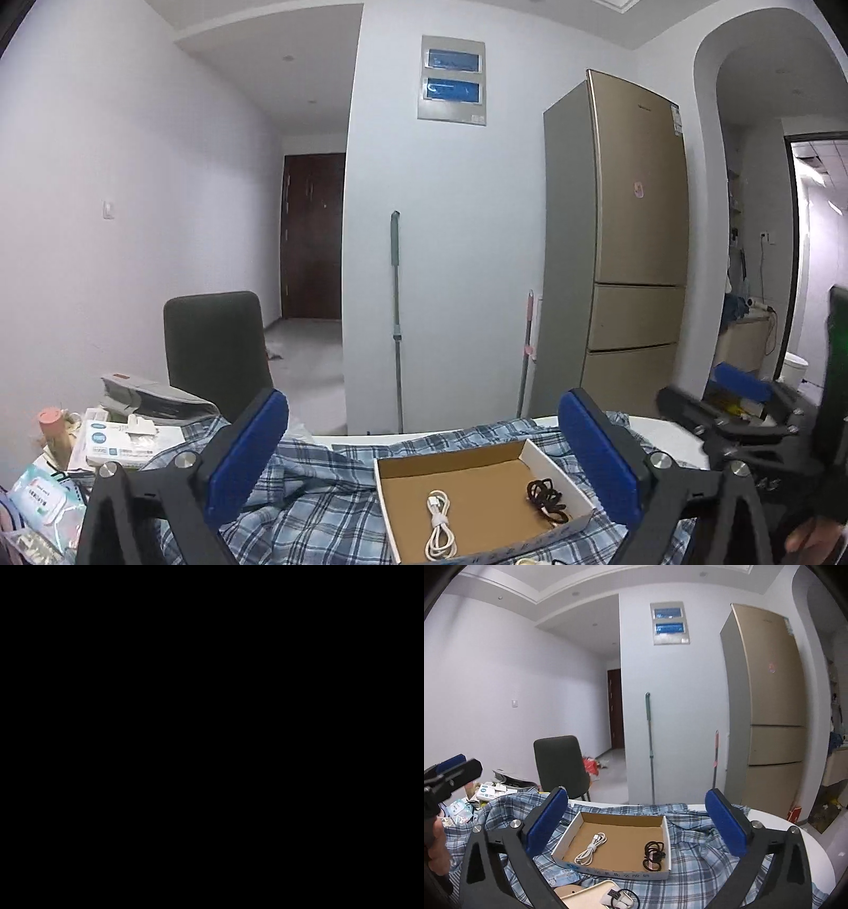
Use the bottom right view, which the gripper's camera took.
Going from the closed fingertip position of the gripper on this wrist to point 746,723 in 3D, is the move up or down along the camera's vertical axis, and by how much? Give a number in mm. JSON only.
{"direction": "up", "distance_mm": 151}

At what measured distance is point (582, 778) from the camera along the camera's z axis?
1.232m

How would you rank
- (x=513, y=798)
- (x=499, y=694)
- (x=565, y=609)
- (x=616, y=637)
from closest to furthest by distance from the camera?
(x=513, y=798) → (x=499, y=694) → (x=565, y=609) → (x=616, y=637)

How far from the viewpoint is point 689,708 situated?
4.323ft

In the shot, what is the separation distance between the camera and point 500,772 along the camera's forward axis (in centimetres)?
51.1

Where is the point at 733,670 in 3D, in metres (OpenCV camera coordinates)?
(0.736, -0.531, 0.968)

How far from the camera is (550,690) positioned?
2.128 m

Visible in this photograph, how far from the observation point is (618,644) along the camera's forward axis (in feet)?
9.712

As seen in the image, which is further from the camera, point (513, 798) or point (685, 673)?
point (685, 673)

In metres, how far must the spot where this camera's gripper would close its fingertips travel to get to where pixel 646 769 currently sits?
1.390

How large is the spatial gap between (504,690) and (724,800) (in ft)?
6.705

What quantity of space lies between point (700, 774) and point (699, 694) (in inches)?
28.41

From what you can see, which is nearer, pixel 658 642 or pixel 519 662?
pixel 658 642

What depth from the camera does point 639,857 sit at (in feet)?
0.974

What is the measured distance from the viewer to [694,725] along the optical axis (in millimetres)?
1332

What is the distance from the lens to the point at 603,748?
400.7cm

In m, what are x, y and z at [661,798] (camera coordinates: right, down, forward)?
(0.262, 0.551, 1.511)

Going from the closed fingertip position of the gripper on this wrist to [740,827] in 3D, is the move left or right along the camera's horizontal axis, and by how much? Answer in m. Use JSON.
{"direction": "right", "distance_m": 0.053}

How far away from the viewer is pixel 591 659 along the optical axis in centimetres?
327.4

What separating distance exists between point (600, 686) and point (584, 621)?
1994 mm

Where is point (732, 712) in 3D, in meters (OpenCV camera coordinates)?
(0.779, -0.230, 1.115)

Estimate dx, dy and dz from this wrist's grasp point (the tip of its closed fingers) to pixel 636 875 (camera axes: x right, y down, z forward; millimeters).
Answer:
(0, 209, 98)

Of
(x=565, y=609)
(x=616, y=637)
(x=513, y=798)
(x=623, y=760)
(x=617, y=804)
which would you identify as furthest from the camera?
(x=623, y=760)

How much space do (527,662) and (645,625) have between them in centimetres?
153.9

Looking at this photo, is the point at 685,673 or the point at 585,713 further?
the point at 585,713

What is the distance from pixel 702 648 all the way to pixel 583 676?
2526mm

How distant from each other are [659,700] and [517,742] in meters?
1.667
